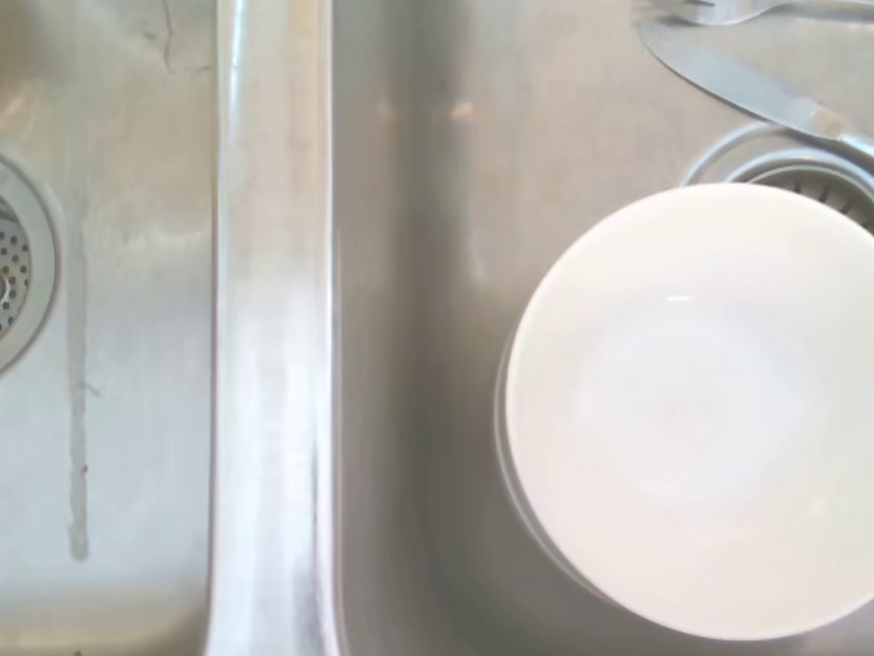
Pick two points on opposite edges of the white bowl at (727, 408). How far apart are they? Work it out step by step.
Actual span ≈ 15.1 cm
Edge pixels: (730, 184), (730, 639)
Span in pixels = 639 - 184 = 455 px
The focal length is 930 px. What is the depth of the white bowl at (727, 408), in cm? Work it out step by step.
Depth = focal length * actual span / span in pixels = 930 * 15.1 / 455 = 30.9 cm
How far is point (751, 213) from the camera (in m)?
0.32
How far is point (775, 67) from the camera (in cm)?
42.8
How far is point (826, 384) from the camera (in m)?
0.33
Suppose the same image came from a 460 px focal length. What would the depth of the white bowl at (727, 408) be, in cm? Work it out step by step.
Depth = focal length * actual span / span in pixels = 460 * 15.1 / 455 = 15.3 cm
